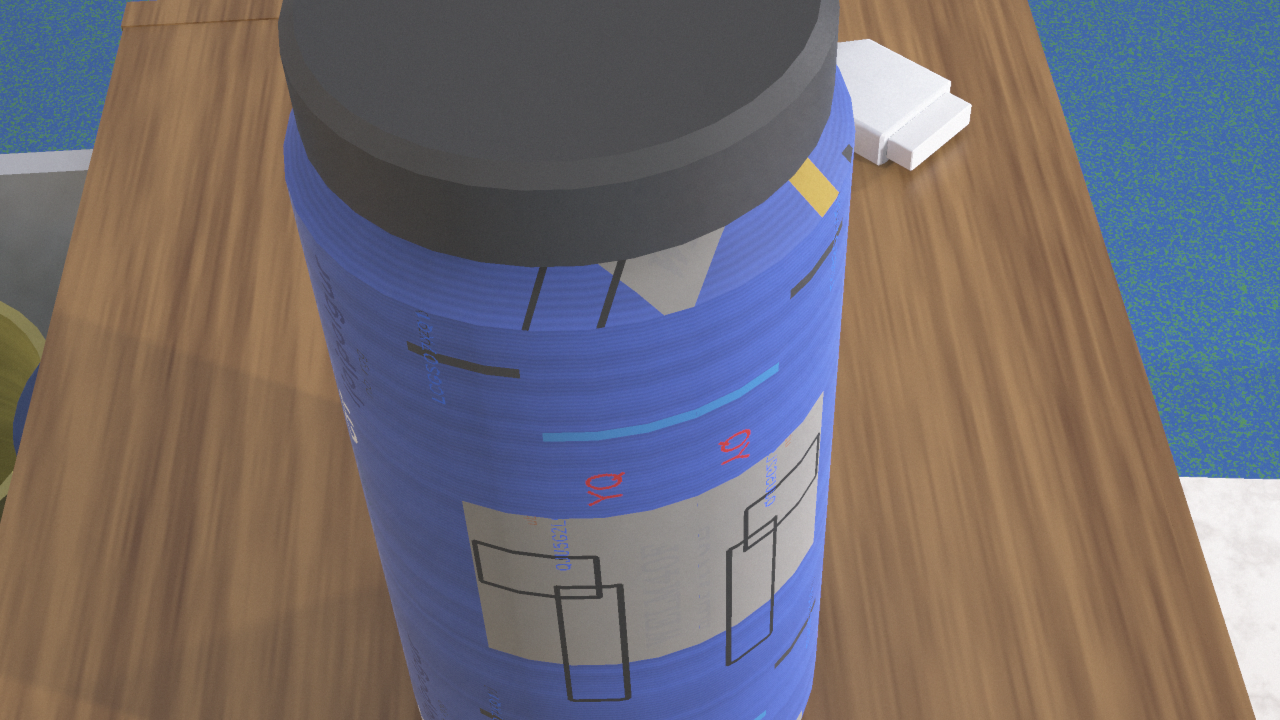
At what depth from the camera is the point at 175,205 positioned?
15.12 inches

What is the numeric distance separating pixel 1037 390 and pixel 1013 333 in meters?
0.01

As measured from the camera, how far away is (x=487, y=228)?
7.13 inches

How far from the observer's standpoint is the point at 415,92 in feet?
0.60

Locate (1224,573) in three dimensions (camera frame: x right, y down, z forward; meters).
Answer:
(0.205, 0.075, 0.612)

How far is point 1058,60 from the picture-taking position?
200.2 centimetres

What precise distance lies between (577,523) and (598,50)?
0.195 ft

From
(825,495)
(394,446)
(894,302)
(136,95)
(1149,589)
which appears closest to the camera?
(394,446)

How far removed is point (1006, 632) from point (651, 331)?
0.457 ft

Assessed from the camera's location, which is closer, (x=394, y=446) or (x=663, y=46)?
(x=663, y=46)

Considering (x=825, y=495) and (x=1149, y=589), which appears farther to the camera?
(x=1149, y=589)

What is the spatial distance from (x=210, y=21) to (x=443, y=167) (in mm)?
271

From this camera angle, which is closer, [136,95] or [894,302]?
[894,302]

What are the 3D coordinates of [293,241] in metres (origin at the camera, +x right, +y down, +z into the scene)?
(-0.075, -0.026, 0.375)

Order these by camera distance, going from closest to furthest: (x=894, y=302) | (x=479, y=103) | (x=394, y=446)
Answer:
(x=479, y=103) → (x=394, y=446) → (x=894, y=302)

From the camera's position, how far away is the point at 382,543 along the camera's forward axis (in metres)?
0.25

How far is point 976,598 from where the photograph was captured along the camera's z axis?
0.31 m

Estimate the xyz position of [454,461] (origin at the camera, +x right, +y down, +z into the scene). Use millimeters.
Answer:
(-22, 12, 209)

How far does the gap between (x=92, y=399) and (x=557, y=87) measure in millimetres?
195

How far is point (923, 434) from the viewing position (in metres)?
0.33

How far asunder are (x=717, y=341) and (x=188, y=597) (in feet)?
0.51

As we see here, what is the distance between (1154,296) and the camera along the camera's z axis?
1.75 meters

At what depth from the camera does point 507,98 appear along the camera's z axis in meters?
0.18
